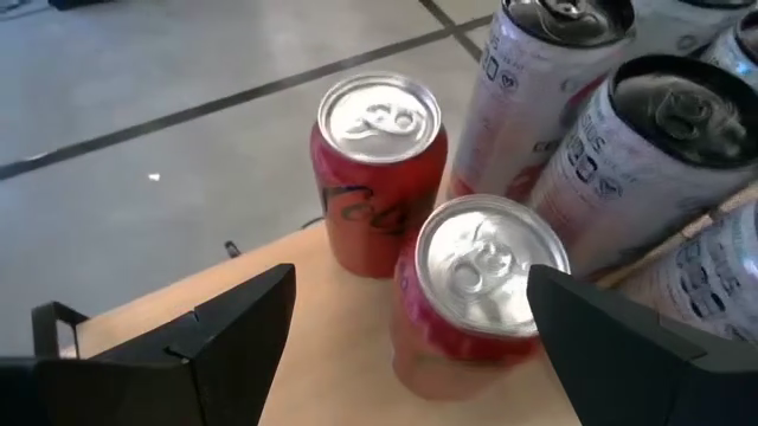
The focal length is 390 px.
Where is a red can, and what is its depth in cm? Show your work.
Position in the image: (377, 135)
Opposite edges: (312, 156), (436, 190)
Span in the image = √((436 − 312)² + (190 − 156)²) = 129 px
Actual span ≈ 5.8 cm
Depth = focal length × actual span ÷ span in the image = 390 × 5.8 ÷ 129 = 17.5 cm
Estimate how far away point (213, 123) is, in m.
1.666
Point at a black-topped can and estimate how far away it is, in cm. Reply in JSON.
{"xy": [656, 155], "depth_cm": 12.3}
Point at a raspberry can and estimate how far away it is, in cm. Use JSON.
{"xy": [464, 327], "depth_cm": 11.7}
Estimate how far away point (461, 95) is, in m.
1.811
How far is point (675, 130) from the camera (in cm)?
12.5
